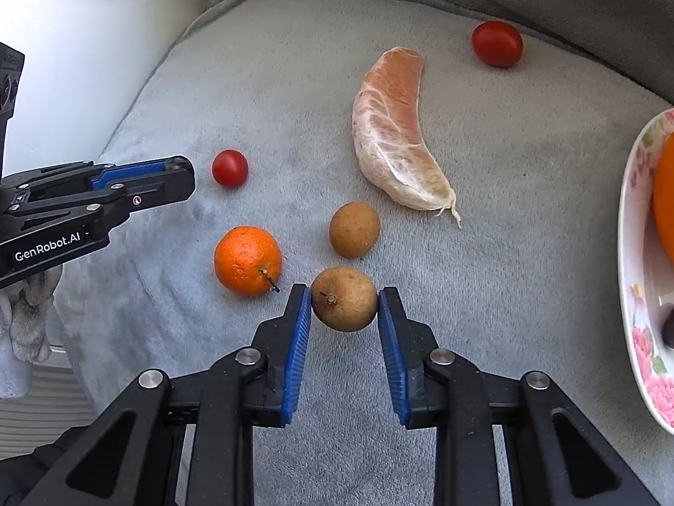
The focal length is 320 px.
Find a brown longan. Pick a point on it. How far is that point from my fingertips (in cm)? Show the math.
Where the fingertips would meet: at (343, 302), depth ≈ 12.9 cm
Brown longan: at (344, 298), depth ≈ 11.4 cm
Ahead = object depth − fingertip depth = 11.4 − 12.9 = -1.5 cm
Right of the fingertips ≈ 0.0 cm
Down from the fingertips ≈ -0.6 cm
Distance = √(ahead² + right² + down²) = √((-1.5)² + 0.0² + (-0.6)²) = 1.6 cm
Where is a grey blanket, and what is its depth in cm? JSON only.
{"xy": [521, 208], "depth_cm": 14.3}
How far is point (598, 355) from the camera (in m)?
0.105
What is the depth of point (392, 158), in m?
0.151
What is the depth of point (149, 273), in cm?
20.5
